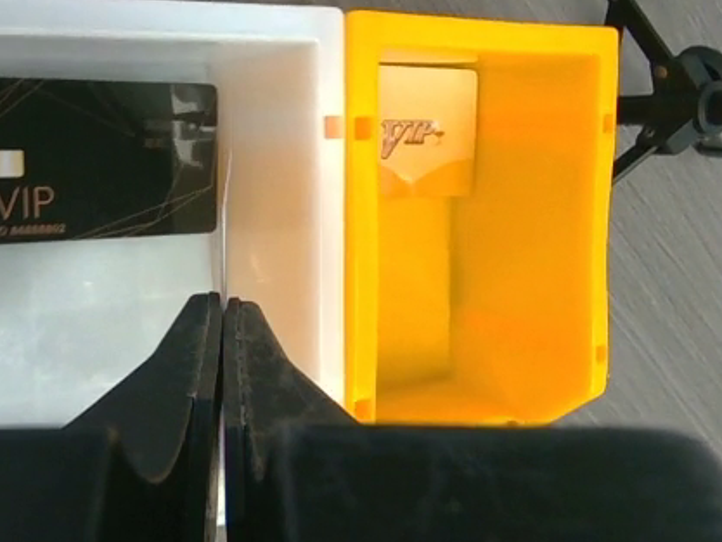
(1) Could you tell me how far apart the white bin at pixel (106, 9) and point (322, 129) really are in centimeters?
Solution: 7.2 cm
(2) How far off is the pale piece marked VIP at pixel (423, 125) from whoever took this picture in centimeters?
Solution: 31.7 cm
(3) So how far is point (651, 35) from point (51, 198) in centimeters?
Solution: 26.2 cm
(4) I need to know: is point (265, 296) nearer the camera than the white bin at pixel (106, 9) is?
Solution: No
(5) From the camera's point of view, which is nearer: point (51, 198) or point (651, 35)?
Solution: Point (51, 198)
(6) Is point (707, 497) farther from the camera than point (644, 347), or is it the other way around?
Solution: Point (644, 347)
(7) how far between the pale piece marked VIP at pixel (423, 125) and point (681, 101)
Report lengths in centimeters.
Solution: 11.0 cm
